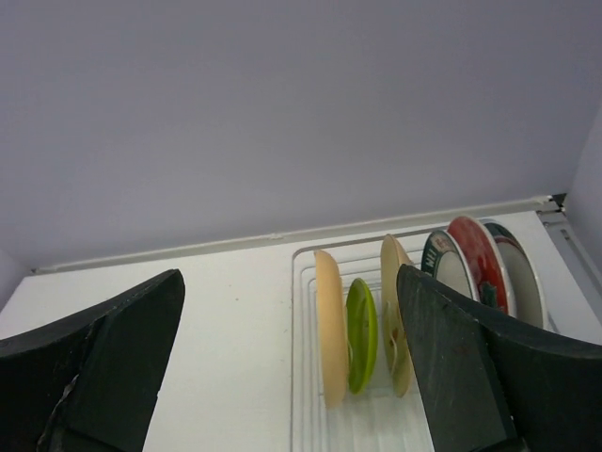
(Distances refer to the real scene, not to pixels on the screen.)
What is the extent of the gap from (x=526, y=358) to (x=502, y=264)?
1.093 ft

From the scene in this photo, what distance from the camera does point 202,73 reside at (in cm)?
53.8

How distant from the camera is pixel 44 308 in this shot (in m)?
0.761

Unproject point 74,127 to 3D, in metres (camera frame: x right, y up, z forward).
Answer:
(-0.375, 0.166, 0.605)

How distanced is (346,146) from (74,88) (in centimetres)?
43.1

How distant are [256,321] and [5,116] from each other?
1.726ft

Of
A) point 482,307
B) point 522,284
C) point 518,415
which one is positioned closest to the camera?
point 518,415

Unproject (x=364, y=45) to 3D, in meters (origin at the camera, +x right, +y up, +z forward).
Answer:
(0.084, 0.250, 0.506)

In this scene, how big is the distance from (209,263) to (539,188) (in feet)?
2.123

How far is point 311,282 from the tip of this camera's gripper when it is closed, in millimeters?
523

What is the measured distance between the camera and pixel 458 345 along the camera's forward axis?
9.4cm

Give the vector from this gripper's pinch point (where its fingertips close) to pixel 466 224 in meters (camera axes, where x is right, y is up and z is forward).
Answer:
(0.194, 0.024, 0.279)

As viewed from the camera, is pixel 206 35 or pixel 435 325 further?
pixel 206 35

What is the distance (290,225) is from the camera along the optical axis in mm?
764

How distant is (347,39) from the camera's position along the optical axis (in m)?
0.500

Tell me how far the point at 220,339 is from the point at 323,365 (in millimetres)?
280

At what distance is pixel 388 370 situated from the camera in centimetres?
51.2

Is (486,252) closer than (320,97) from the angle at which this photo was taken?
Yes

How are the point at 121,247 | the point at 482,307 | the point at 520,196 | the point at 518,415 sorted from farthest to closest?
the point at 121,247
the point at 520,196
the point at 482,307
the point at 518,415

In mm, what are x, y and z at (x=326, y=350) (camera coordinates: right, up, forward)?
(25, -128, 391)

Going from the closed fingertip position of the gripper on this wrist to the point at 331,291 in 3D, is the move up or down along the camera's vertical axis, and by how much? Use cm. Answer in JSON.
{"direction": "down", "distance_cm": 4.9}

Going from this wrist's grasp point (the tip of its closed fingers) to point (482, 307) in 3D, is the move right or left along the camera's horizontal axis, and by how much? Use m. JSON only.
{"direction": "right", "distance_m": 0.055}

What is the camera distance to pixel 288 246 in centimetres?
74.0

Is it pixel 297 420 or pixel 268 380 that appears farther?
pixel 268 380

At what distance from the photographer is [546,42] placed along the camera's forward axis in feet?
1.632

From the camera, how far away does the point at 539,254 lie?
1.987 feet

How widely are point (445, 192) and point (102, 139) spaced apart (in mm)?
612
